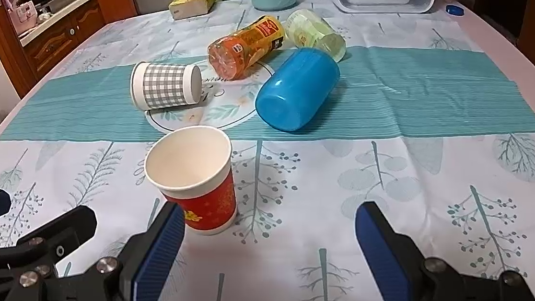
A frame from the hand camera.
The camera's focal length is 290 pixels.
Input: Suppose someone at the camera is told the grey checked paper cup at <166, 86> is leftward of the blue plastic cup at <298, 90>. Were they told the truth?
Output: yes
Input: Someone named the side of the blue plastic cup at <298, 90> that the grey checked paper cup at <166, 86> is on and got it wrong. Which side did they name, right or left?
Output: right
